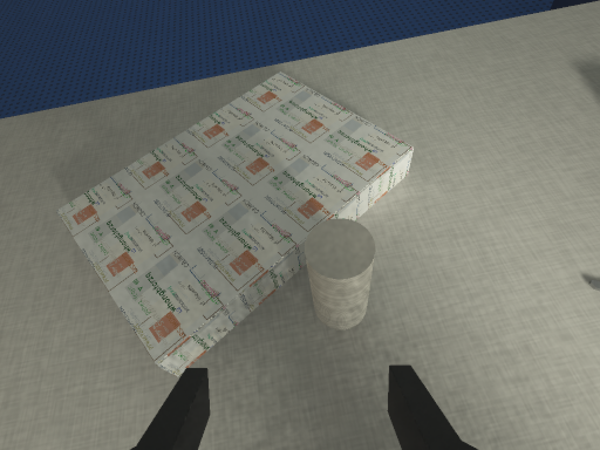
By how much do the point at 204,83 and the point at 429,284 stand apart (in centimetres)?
33.9

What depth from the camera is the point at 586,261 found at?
25.6cm

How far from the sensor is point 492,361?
0.739 ft

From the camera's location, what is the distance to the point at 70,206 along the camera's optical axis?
0.951ft

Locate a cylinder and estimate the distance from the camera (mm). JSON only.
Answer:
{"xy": [340, 271], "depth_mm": 182}

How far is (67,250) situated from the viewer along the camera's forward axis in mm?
307

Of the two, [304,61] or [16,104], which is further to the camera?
[16,104]

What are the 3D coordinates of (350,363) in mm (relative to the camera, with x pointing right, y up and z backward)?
(33, -90, -233)

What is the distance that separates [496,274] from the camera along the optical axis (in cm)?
25.7

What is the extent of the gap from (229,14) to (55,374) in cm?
272.3

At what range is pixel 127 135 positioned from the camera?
385 mm

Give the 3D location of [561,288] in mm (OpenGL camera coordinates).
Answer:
(180, -44, -247)

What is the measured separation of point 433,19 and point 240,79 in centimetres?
223.7

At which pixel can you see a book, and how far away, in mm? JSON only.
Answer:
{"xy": [229, 212], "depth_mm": 271}

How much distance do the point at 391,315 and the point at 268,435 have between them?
0.357ft

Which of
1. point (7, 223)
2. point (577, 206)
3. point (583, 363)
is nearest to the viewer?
point (583, 363)

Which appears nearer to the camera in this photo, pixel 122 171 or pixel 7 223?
pixel 122 171

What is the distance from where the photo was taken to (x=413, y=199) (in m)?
0.301

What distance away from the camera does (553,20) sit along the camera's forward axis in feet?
1.403
